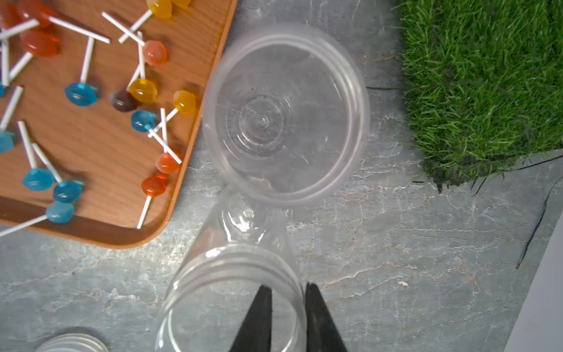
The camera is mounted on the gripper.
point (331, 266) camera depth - 21.8cm
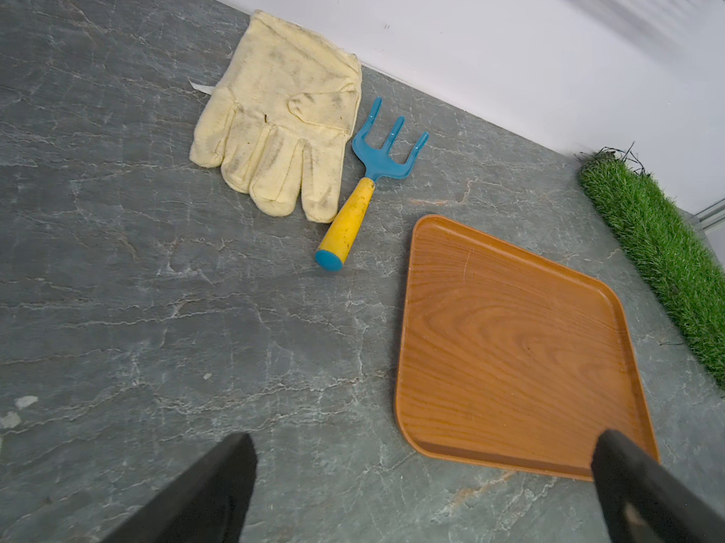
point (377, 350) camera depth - 29.7cm
